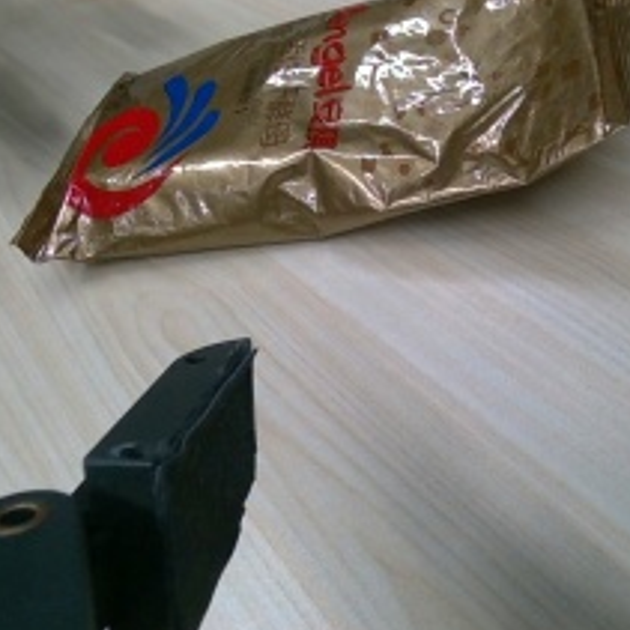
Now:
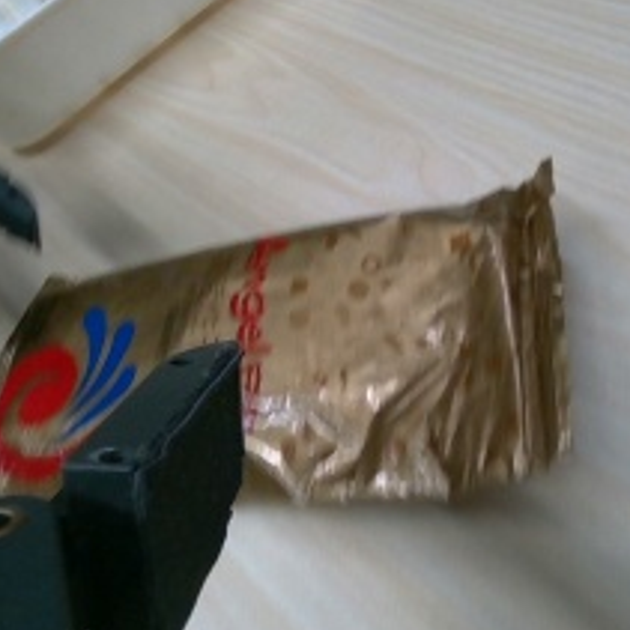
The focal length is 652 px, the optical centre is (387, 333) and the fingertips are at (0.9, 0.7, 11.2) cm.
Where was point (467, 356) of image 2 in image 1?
[543, 73]
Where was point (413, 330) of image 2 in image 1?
[490, 64]
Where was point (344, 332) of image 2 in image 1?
[423, 70]
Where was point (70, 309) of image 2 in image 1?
[147, 84]
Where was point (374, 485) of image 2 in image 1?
[448, 190]
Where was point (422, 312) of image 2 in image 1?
[499, 48]
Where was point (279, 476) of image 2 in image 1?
[359, 189]
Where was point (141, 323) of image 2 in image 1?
[223, 80]
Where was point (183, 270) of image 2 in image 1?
[259, 38]
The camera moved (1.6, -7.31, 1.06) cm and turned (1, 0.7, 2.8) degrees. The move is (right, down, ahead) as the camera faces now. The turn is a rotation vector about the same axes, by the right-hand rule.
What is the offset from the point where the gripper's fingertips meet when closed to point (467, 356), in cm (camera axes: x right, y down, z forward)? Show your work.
In image 1: (543, 73)
Lens distortion: small
With the camera's turn undone = (543, 73) rotated by (-1, -0.7, -2.8) degrees = (521, 80)
Parallax in y = 80 - 356 = -276 px
Pixels from centre = 80 - 333 = -253 px
Depth = (focal length × move down - pixels from centre × move ahead) / parallax = (652 × (-7.31) - (-253) × 1.06) / (-276) = (-4766.12 - (-268.18)) / (-276) = -4497.94 / (-276) = 16.3 cm
Right of the camera = (x - centre x) × depth / focal length = (467 - 387) × 16.3 / 652 = 2.0 cm
Down from the camera = (y - centre y) × depth / focal length = (356 - 333) × 16.3 / 652 = 0.6 cm
Offset = (right, down, depth) - fingertips = (2.0, 0.6, 16.3) - (0.9, 0.7, 11.2) = (1.1, -0.1, 5.1) cm
Between the fingers? no
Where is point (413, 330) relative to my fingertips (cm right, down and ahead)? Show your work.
In image 1: (490, 64)
Lens distortion: small
With the camera's turn undone = (490, 64) rotated by (-1, -0.7, -2.8) degrees = (468, 73)
Parallax in y = 73 - 330 = -257 px
Pixels from centre = 73 - 333 = -260 px
Depth = (focal length × move down - pixels from centre × move ahead) / parallax = (652 × (-7.31) - (-260) × 1.06) / (-257) = (-4766.12 - (-275.6)) / (-257) = -4490.52 / (-257) = 17.5 cm
Right of the camera = (x - centre x) × depth / focal length = (413 - 387) × 17.5 / 652 = 0.7 cm
Down from the camera = (y - centre y) × depth / focal length = (330 - 333) × 17.5 / 652 = -0.1 cm
Offset = (right, down, depth) - fingertips = (0.7, -0.1, 17.5) - (0.9, 0.7, 11.2) = (-0.2, -0.8, 6.3) cm
Between the fingers? no
